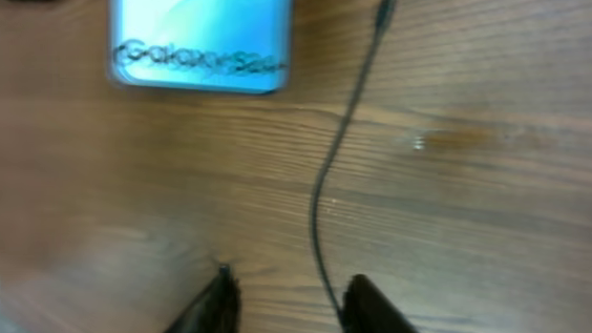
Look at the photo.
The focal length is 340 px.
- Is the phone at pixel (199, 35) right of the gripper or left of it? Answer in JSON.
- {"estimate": "left"}
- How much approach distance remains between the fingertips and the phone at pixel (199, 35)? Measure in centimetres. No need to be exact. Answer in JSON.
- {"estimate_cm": 9}
